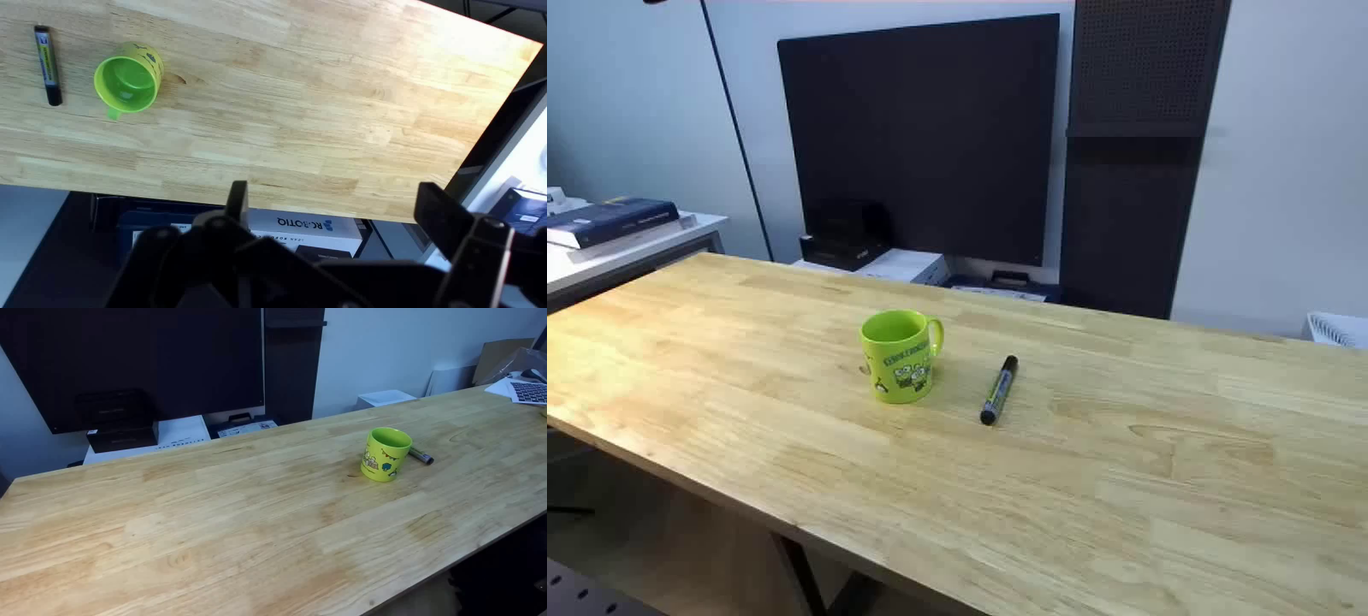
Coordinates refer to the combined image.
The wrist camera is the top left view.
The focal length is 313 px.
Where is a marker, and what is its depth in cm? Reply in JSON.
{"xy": [47, 65], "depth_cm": 50.0}
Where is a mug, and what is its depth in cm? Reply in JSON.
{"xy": [127, 85], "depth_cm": 53.5}
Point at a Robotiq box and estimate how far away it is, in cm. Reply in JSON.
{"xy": [303, 225], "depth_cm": 110.0}
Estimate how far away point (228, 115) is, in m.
0.62
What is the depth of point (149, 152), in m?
0.64
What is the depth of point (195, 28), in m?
0.53
